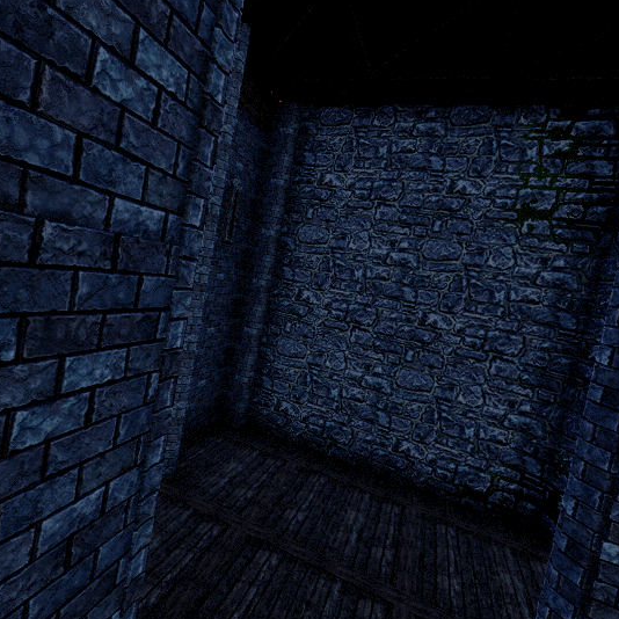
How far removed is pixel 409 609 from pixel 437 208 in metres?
8.36

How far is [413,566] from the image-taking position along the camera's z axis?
7226 millimetres

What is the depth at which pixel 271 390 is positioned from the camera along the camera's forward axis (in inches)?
447

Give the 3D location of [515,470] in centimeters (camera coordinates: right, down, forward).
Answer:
(492, 384, 944)

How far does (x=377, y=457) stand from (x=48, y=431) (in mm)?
9995

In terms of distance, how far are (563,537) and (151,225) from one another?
4.67 m

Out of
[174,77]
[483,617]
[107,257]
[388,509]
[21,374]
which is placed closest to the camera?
[21,374]

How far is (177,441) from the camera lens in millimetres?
8228

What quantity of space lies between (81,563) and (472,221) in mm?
9875

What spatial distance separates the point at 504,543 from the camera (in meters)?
8.56

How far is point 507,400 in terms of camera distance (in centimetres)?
943

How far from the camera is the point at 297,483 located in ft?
29.9

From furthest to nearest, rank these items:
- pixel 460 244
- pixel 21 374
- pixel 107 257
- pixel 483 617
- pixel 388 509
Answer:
pixel 460 244
pixel 388 509
pixel 483 617
pixel 107 257
pixel 21 374

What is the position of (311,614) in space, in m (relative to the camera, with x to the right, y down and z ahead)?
(0.01, 4.54, 5.78)

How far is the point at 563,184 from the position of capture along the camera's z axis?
8.88 metres

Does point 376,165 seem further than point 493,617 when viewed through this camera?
Yes

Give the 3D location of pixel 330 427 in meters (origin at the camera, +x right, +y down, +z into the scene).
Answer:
(0.58, 3.33, 10.82)

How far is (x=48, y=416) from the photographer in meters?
1.54

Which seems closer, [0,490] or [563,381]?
[0,490]

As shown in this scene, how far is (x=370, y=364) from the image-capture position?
10.4 metres

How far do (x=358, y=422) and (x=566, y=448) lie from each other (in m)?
4.70

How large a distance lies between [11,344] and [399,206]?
32.2ft

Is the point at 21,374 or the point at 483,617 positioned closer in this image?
the point at 21,374
